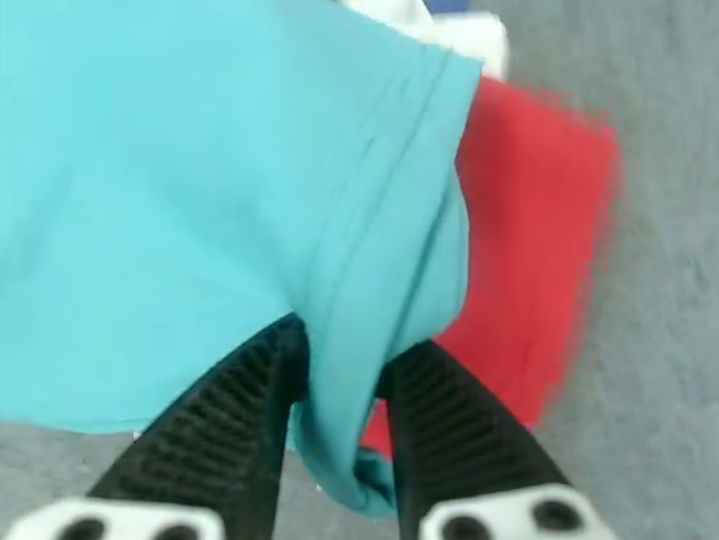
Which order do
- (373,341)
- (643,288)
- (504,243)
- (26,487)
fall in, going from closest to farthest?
(373,341)
(504,243)
(26,487)
(643,288)

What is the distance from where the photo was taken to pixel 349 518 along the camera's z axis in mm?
272

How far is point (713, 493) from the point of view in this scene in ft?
0.979

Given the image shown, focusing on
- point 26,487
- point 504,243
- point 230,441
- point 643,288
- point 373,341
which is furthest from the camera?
point 643,288

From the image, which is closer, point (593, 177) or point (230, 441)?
point (230, 441)

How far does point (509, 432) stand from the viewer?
0.315ft

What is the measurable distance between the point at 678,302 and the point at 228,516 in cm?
26.9

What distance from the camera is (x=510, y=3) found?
0.846 feet

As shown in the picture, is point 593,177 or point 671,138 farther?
point 671,138

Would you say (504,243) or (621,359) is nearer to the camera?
(504,243)

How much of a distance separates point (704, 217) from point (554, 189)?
0.397 feet

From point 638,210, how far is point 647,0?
0.324 feet

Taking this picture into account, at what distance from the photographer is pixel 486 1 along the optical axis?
0.256 metres

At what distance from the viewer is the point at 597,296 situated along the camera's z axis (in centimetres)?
27.7

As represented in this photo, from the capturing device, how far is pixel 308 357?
0.420ft

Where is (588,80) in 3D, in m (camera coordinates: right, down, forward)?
(0.107, -0.088, 0.267)

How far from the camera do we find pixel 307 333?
0.426 feet

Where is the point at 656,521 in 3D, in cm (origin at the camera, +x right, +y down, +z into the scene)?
(15.0, 12.7, 29.5)

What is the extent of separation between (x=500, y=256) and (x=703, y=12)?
0.176 metres

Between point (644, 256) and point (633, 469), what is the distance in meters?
0.106

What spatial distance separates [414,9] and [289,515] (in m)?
0.222

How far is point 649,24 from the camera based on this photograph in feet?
0.882

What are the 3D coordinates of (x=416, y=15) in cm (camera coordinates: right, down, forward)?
(2.2, -9.9, 22.2)
